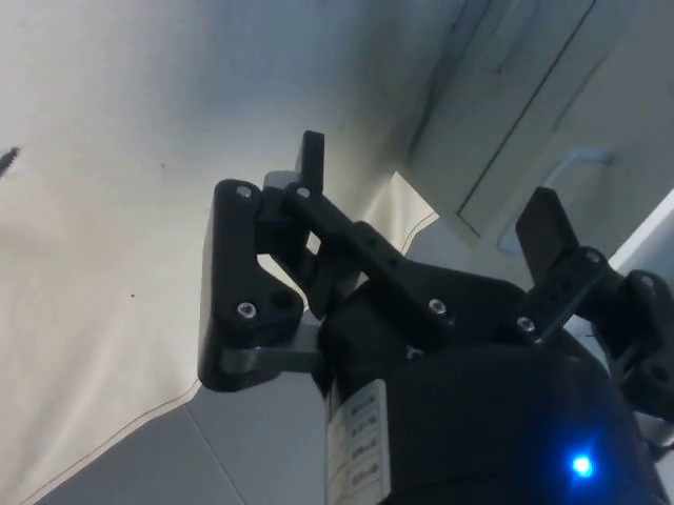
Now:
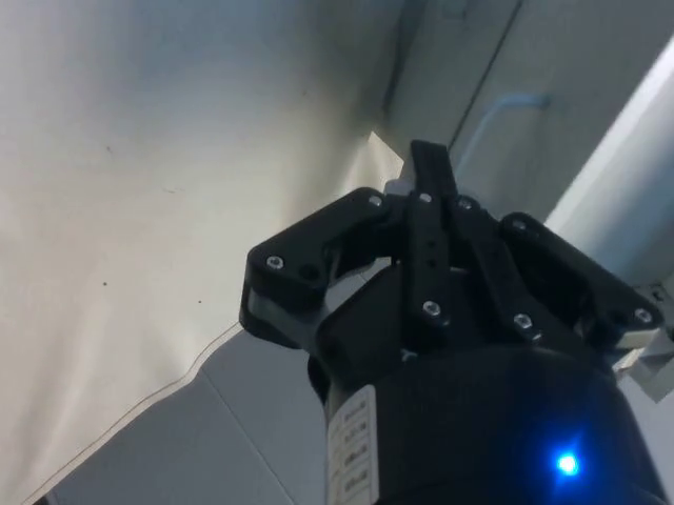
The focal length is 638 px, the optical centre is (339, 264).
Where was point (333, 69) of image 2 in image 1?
[370, 110]
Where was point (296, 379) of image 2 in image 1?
[274, 405]
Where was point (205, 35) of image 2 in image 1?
[266, 69]
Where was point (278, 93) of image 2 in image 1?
[319, 127]
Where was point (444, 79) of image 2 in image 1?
[473, 128]
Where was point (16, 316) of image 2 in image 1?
[45, 321]
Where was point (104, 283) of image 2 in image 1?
[131, 295]
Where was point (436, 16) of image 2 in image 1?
[471, 69]
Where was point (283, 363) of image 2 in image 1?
[263, 389]
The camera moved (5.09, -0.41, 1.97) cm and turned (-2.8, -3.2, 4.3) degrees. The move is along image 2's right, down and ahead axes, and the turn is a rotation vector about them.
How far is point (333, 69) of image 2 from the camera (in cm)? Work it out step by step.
Same point in image 1: (370, 110)
Lens distortion: small
Corrected for the turn = (370, 110) rotated by (2.8, 3.2, -4.3) degrees = (393, 73)
Disparity in x = 393 − 333 = 60 px
Pixels from centre = 393 − 339 = 54 px
Depth = (focal length × move right − pixels from centre × move ahead) ÷ disparity = (638 × 5.09 − 54 × 1.97) ÷ 60 = (3247.42 − 106.38) ÷ 60 = 3141.04 ÷ 60 = 52.4 cm
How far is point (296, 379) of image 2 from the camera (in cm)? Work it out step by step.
Same point in image 1: (274, 405)
Lens distortion: small
Corrected for the turn = (274, 405) rotated by (2.8, 3.2, -4.3) degrees = (320, 375)
Disparity in x = 320 − 296 = 24 px
Pixels from centre = 320 − 339 = -19 px
Depth = (focal length × move right − pixels from centre × move ahead) ÷ disparity = (638 × 5.09 − (-19) × 1.97) ÷ 24 = (3247.42 − (-37.43)) ÷ 24 = 3284.85 ÷ 24 = 136.9 cm
